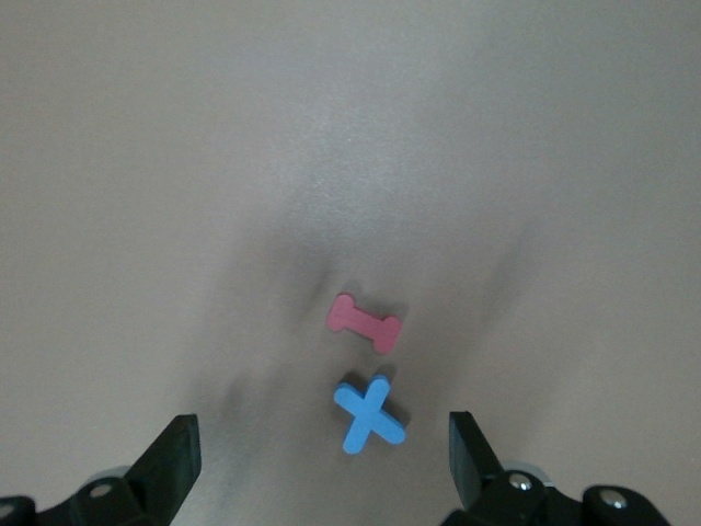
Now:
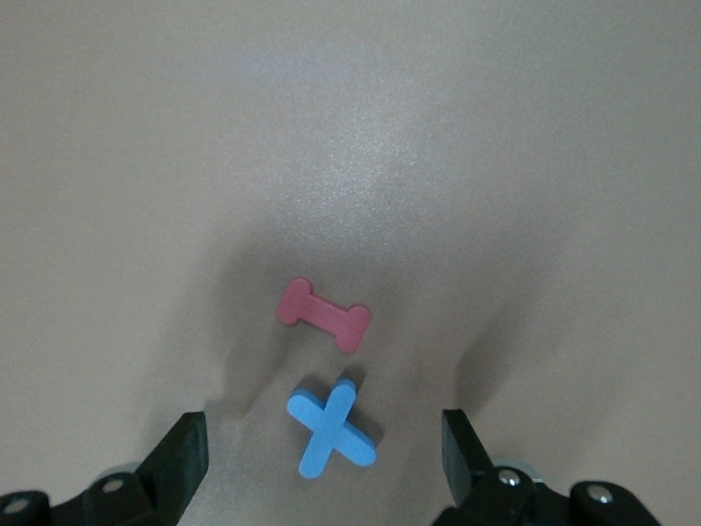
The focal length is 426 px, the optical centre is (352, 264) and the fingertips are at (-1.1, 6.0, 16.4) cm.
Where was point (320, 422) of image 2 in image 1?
[361, 409]
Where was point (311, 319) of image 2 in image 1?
[354, 327]
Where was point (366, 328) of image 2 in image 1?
[398, 334]
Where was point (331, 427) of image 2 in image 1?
[369, 413]
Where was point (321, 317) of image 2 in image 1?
[362, 325]
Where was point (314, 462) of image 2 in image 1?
[356, 441]
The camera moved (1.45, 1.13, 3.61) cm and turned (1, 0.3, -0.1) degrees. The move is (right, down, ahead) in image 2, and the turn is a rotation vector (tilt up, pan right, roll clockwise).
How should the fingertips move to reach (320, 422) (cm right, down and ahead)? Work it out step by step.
Match in image 1: (361, 409)
Lens distortion: small
With the camera's turn undone = (361, 409) rotated by (-1, -0.3, 0.1) degrees = (359, 417)
Shift in x = 359 − 320 = 39 px
Pixels from centre = 359 − 352 = 7 px
Depth = (focal length × move right − pixels from centre × move ahead) ÷ shift = (426 × 1.45 − 7 × 3.61) ÷ 39 = (617.7 − 25.27) ÷ 39 = 592.43 ÷ 39 = 15.2 cm
Right of the camera = (x − centre x) × depth ÷ focal length = (320 − 352) × 15.2 ÷ 426 = -1.1 cm
Down from the camera = (y − centre y) × depth ÷ focal length = (422 − 264) × 15.2 ÷ 426 = 5.6 cm
Offset = (right, down, depth) − fingertips = (-1.1, 5.6, 15.2) − (-1.1, 6.0, 16.4) = (0.0, -0.4, -1.2) cm
Is that point where the fingertips would close? yes
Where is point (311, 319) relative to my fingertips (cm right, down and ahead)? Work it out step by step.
Match in image 1: (354, 327)
Lens distortion: small
With the camera's turn undone = (354, 327) rotated by (-1, -0.3, 0.1) degrees = (352, 335)
Shift in x = 352 − 311 = 41 px
Pixels from centre = 352 − 352 = 0 px
Depth = (focal length × move right − pixels from centre × move ahead) ÷ shift = (426 × 1.45 − 0 × 3.61) ÷ 41 = (617.7 − 0) ÷ 41 = 617.7 ÷ 41 = 15.1 cm
Right of the camera = (x − centre x) × depth ÷ focal length = (311 − 352) × 15.1 ÷ 426 = -1.5 cm
Down from the camera = (y − centre y) × depth ÷ focal length = (319 − 264) × 15.1 ÷ 426 = 1.9 cm
Offset = (right, down, depth) − fingertips = (-1.5, 1.9, 15.1) − (-1.1, 6.0, 16.4) = (-0.4, -4.1, -1.3) cm
Is that point where the fingertips would close? no
